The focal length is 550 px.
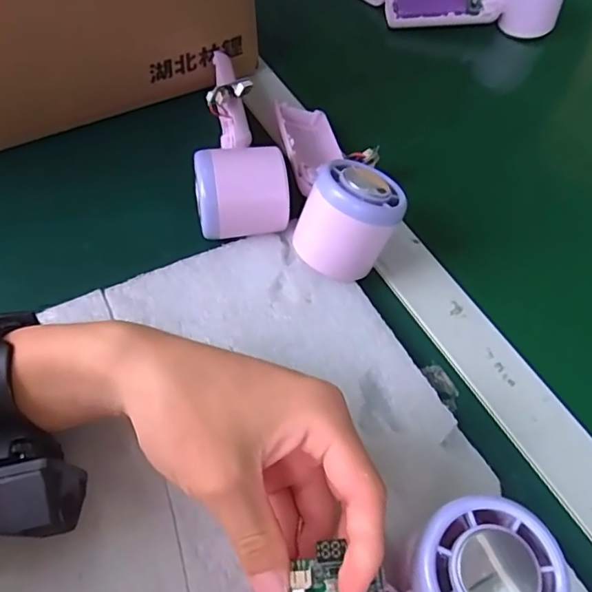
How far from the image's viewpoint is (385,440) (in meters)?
0.286

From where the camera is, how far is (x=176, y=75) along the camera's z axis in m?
0.421

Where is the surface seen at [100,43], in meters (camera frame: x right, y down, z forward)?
(-0.142, -0.184, 0.397)

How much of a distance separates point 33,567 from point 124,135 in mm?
317

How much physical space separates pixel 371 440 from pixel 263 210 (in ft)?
0.521

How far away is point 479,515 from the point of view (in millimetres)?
215

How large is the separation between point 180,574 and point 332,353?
0.134 meters

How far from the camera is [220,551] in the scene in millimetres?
255

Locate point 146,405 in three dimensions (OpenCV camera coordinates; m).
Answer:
(-0.057, 0.042, 0.209)

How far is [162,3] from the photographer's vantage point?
15.73 inches

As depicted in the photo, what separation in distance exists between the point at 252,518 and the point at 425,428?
0.398 feet

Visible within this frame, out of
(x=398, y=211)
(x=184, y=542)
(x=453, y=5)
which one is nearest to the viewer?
(x=184, y=542)

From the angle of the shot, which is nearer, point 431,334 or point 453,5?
point 431,334

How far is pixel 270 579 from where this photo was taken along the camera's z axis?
0.210 m

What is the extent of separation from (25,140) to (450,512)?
15.03 inches

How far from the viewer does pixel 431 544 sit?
210 mm

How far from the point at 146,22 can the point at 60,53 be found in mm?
68

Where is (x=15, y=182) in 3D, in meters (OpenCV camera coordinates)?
(-0.216, -0.088, 0.420)

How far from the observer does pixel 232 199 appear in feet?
1.137

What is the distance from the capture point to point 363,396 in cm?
29.9

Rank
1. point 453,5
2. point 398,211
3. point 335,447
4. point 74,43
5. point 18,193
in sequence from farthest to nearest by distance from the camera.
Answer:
point 453,5 > point 18,193 > point 74,43 > point 398,211 > point 335,447

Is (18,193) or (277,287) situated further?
(18,193)

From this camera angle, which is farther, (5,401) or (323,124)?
(323,124)
